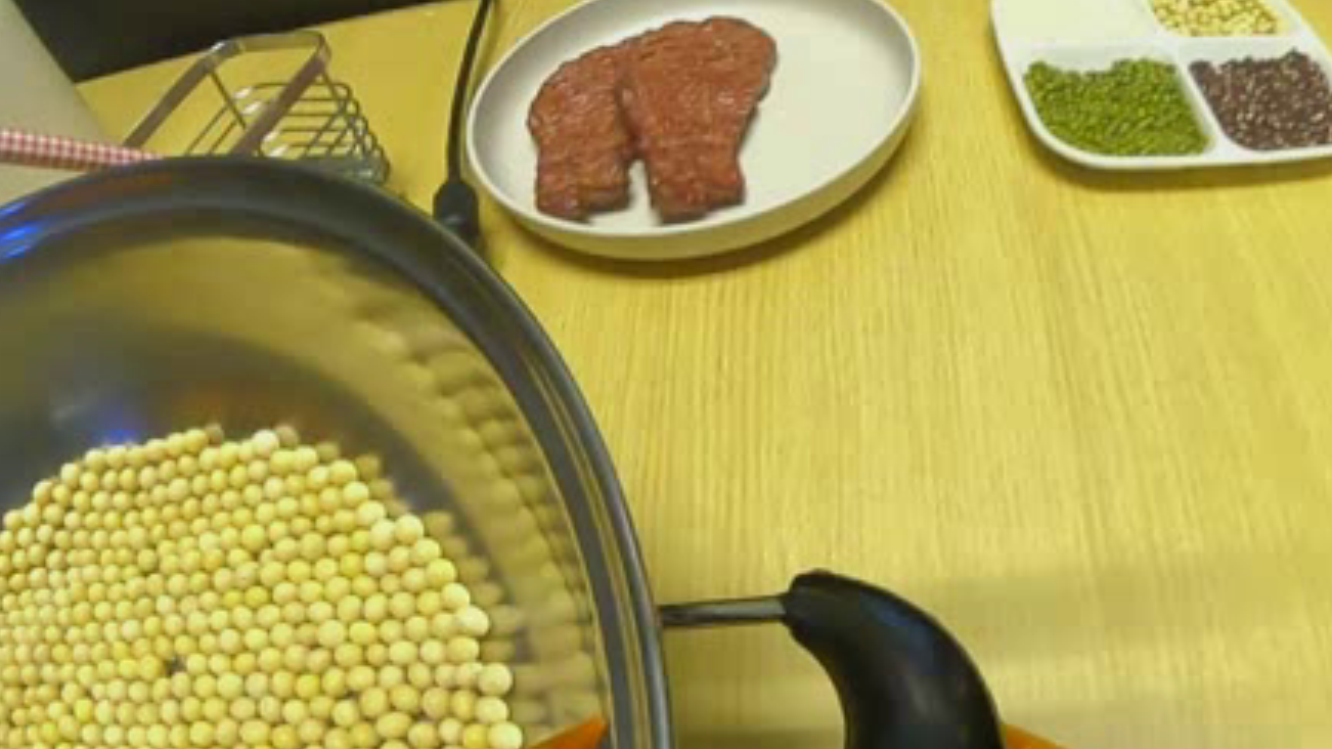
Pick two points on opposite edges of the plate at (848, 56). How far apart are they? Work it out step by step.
Real span: about 20.9 cm
Edge pixels: (469, 145), (918, 80)
Span in pixels = sqrt((918 - 469)^2 + (145 - 80)^2) = 454 px
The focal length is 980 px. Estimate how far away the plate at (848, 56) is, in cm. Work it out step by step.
Distance from the camera = focal length * real span / span in pixels = 980 * 20.9 / 454 = 45.1 cm
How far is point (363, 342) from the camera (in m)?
0.193
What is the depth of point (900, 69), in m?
0.430
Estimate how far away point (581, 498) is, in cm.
12.8
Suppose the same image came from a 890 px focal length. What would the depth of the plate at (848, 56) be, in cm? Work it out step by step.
Distance from the camera = focal length * real span / span in pixels = 890 * 20.9 / 454 = 41.0 cm
